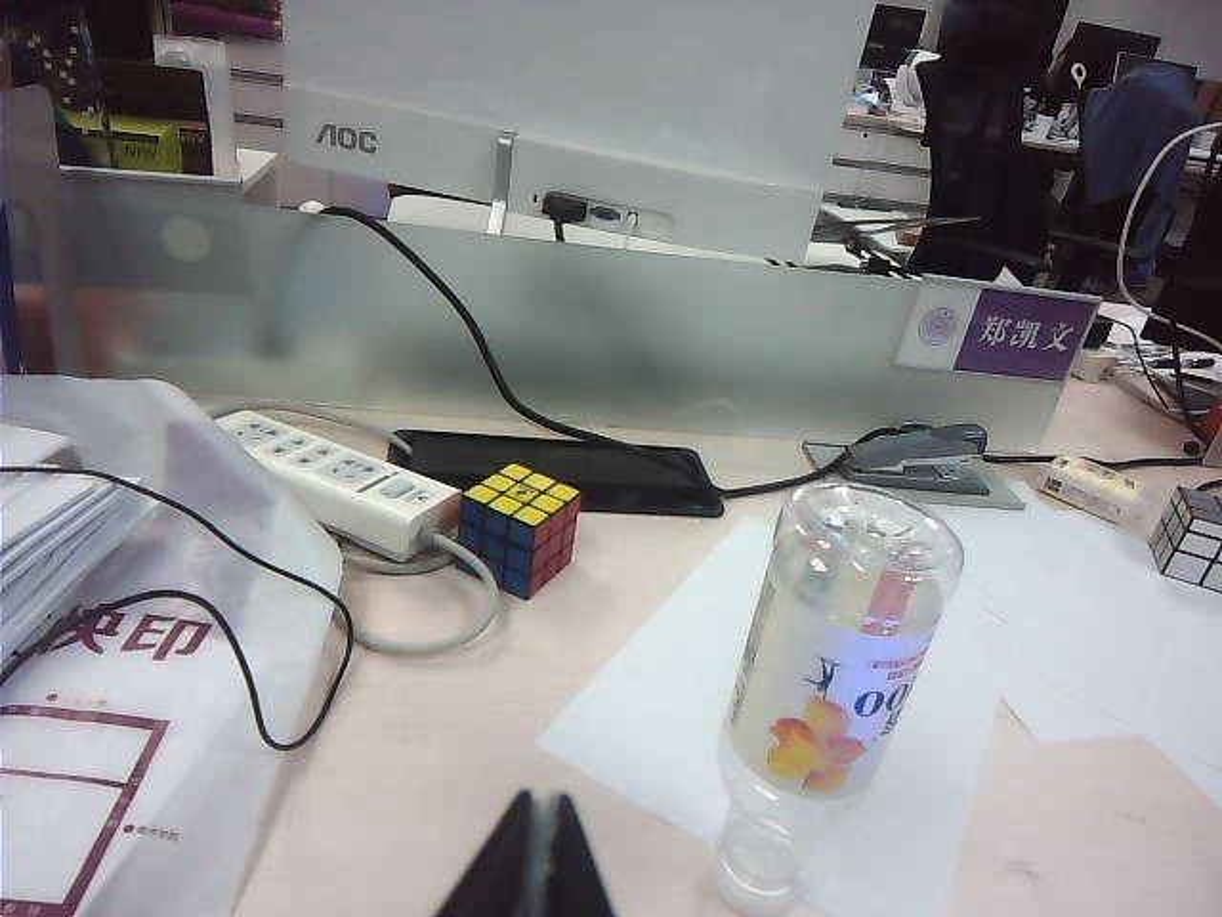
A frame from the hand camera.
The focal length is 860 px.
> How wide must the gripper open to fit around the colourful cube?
7.3 cm
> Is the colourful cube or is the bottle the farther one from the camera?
the colourful cube
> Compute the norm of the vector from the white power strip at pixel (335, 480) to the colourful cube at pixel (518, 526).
13.0 cm
